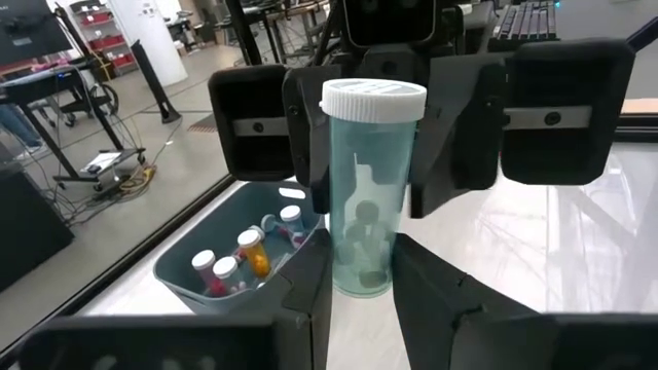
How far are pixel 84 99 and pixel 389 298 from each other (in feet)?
11.843

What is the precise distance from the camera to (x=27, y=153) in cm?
324.5

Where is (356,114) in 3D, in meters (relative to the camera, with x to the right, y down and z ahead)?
(0.005, -0.016, 0.074)

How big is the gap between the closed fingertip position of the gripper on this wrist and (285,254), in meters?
0.369

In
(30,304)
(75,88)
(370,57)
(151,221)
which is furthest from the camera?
(75,88)

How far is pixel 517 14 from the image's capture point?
38.79 inches

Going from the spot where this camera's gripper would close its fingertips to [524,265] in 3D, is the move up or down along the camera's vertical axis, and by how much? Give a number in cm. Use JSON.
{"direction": "down", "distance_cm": 6.8}

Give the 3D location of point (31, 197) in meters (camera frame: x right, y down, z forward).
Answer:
(-1.910, 0.062, 2.093)

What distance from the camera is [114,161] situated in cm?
304.8

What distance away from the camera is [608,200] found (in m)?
0.424

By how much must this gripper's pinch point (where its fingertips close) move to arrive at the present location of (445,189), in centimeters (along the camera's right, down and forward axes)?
(2.9, -1.9, 0.3)

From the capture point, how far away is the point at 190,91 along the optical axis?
481.3 cm

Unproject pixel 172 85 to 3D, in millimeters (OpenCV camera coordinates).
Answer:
(-2412, -1546, 4997)

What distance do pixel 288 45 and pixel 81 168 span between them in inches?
109.94

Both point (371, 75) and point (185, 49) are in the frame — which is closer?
point (371, 75)

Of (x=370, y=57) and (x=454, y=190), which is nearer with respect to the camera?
(x=454, y=190)

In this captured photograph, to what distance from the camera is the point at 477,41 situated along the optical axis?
87.0cm

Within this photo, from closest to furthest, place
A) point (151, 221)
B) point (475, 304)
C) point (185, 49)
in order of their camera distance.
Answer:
point (475, 304) < point (151, 221) < point (185, 49)

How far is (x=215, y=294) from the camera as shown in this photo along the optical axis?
418 millimetres

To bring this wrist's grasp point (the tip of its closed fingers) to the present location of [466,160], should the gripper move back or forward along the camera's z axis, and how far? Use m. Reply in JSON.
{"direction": "forward", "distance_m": 0.032}

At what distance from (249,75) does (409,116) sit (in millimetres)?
112

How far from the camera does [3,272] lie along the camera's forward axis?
202.4cm

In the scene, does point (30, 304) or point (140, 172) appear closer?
point (30, 304)

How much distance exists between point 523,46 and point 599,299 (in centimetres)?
30.5

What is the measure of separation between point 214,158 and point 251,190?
2.646m

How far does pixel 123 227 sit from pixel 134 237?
221 mm

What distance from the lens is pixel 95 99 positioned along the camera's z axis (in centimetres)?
305.2
